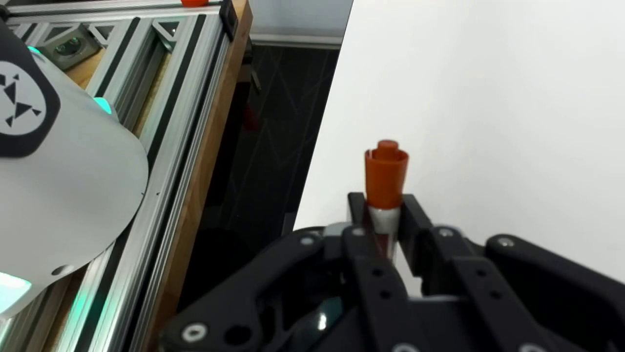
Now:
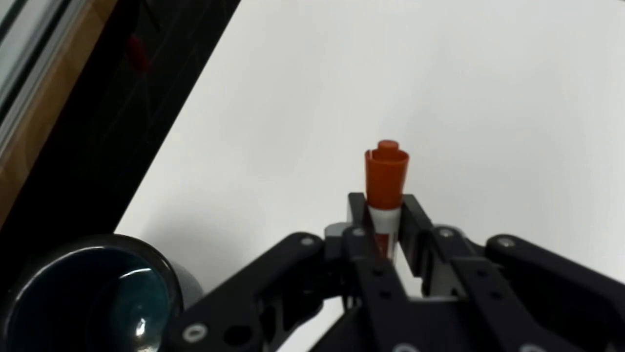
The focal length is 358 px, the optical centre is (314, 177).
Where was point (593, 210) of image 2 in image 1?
out of view
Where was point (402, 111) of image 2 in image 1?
[532, 97]
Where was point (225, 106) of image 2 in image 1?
[356, 127]
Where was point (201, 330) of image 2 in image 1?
on the gripper
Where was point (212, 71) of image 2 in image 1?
[335, 101]
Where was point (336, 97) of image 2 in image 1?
[459, 98]
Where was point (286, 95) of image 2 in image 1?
[411, 106]
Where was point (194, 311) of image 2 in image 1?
on the gripper
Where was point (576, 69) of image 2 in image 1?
out of view
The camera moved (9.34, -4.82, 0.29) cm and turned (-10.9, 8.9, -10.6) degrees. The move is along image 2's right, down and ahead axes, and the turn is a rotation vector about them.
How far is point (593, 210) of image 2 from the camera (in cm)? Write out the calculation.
Same point in image 1: out of view, so can't triangulate
Depth by eye ~ 37.1 cm
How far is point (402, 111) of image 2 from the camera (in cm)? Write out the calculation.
Same point in image 1: (532, 97)
Lens distortion: small
Without the rotation = (532, 97) rotated by (10.9, -8.9, 10.6) degrees = (487, 68)
Parallax in x = 487 - 402 = 85 px
Pixels from centre = 487 - 314 = 173 px
Depth = (focal length * move right - pixels from centre * move ahead) / parallax = (358 * 9.34 - 173 * 0.29) / 85 = (3343.72 - 50.17) / 85 = 3293.55 / 85 = 38.7 cm
